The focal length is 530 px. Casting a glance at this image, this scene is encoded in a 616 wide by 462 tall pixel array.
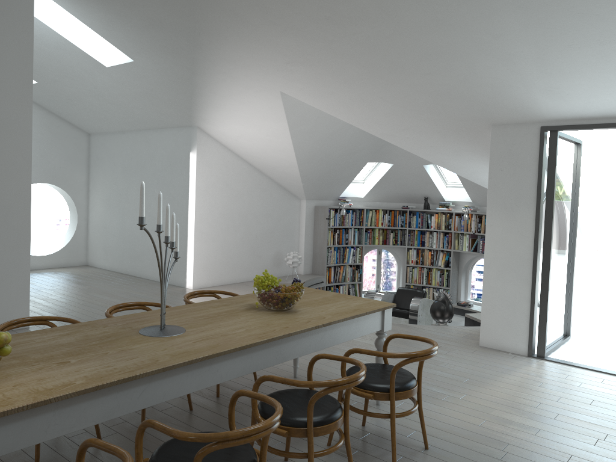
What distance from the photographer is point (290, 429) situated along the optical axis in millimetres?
2694

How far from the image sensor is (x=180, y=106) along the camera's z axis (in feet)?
26.0

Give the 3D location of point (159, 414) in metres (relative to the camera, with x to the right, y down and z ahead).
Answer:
(-1.07, 1.44, 3.84)

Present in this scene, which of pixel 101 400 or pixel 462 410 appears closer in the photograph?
pixel 101 400

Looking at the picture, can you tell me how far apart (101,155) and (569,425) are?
9117 mm

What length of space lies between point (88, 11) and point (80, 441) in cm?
477

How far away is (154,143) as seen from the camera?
9205 millimetres

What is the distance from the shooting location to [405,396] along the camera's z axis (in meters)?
3.25

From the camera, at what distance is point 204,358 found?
2686mm

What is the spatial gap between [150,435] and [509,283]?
396cm

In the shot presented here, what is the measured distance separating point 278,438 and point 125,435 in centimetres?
100

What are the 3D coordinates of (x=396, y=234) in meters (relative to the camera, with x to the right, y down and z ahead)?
(1.84, 0.40, 11.15)

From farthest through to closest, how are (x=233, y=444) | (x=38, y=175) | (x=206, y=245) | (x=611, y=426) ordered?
1. (x=38, y=175)
2. (x=206, y=245)
3. (x=611, y=426)
4. (x=233, y=444)

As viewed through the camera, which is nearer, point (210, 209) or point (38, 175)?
point (210, 209)

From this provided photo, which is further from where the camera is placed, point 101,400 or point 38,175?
point 38,175

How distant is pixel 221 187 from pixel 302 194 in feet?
6.07

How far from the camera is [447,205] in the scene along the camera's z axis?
35.3 ft

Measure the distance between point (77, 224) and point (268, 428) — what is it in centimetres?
950

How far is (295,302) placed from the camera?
3.66 metres

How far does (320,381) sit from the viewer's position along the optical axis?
2.60m

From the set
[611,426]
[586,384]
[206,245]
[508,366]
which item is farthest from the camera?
[206,245]

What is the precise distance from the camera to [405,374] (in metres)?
3.44

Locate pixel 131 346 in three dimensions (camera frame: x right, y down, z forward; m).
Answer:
(-0.93, 0.69, 2.80)
